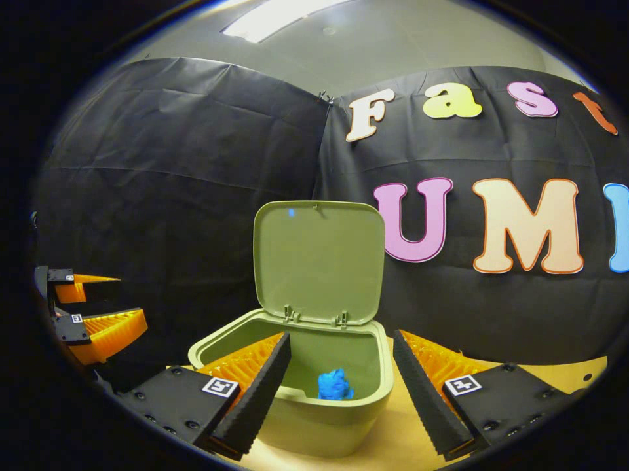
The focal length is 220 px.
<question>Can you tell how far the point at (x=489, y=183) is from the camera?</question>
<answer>~0.462 m</answer>
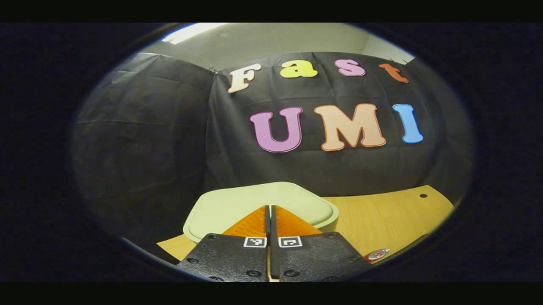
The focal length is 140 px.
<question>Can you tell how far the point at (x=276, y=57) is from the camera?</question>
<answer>~0.732 m</answer>
